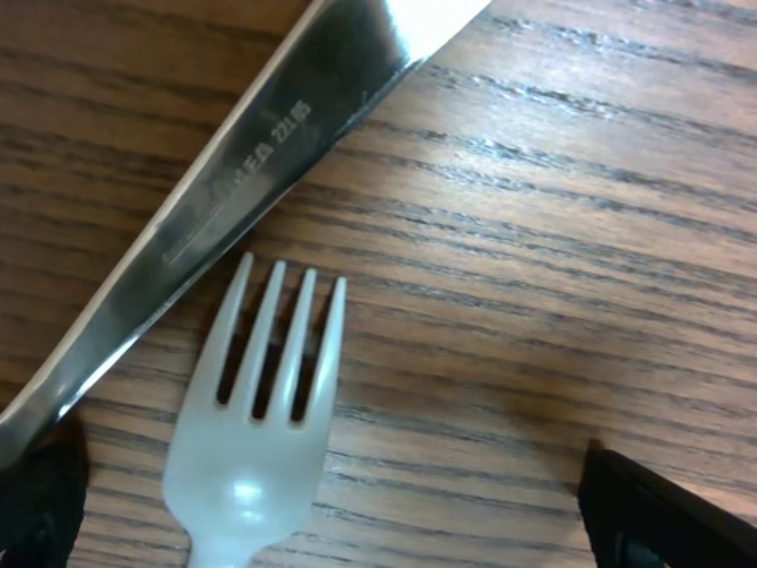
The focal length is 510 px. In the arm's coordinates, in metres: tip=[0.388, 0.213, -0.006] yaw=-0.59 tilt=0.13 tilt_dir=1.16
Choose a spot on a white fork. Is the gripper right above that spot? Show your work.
White fork: at (245, 463)
Where the gripper would land: (330, 466)
Offset right in the image ≈ -0.015 m
Offset up in the image ≈ 0.006 m
Image right, in the arm's axes = (cos(yaw), sin(yaw)) = (cos(-0.59), sin(-0.59)) = (0.831, -0.556)
Image up, in the arm's axes = (-sin(yaw), cos(yaw)) = (0.556, 0.831)
Move = offset right · image right + offset up · image up = -0.015 · (0.831, -0.556) + 0.006 · (0.556, 0.831) = (-0.009, 0.013) m
Target = tip + move = (0.388, 0.213) + (-0.009, 0.013) = (0.379, 0.226) m
Distance to move = √((-0.009)² + 0.013²) = 0.016 m
Lined up (within 0.02 m)? 0.016 < 0.02, so yes
